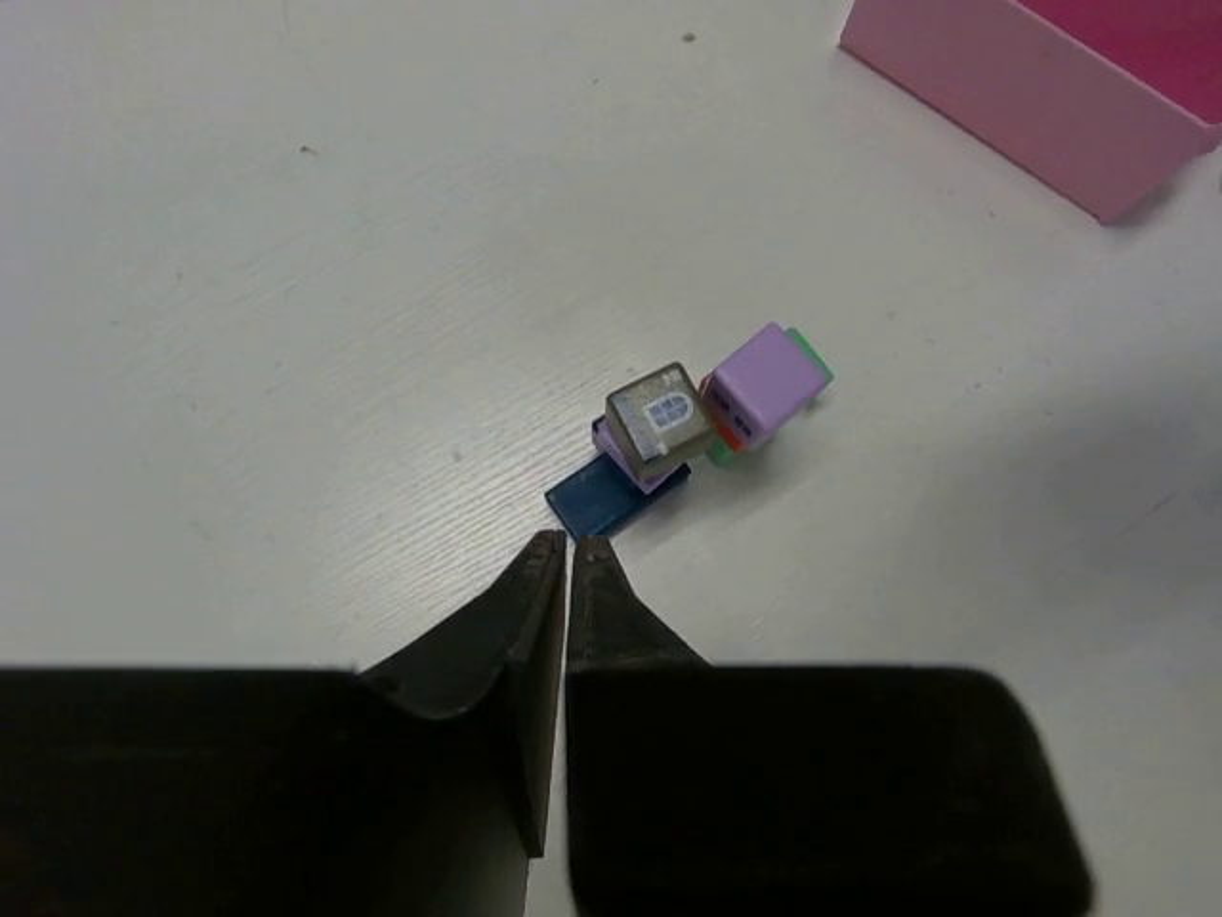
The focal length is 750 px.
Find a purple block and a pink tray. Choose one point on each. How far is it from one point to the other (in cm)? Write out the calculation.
Purple block: at (770, 377), depth ~ 26.0 cm
Pink tray: at (1096, 94), depth ~ 32.1 cm
Offset in the image plane ~ 20.4 cm
Depth offset = 32.1 - 26.0 = 6.1 cm
Total distance = sqrt(offset in the image plane**2 + depth offset**2) = sqrt(20.4**2 + 6.1**2) = 21.3 cm
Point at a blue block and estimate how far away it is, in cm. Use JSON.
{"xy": [596, 501], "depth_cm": 32.7}
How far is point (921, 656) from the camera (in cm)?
32.8
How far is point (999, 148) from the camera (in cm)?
37.6
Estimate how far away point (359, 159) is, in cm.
37.6
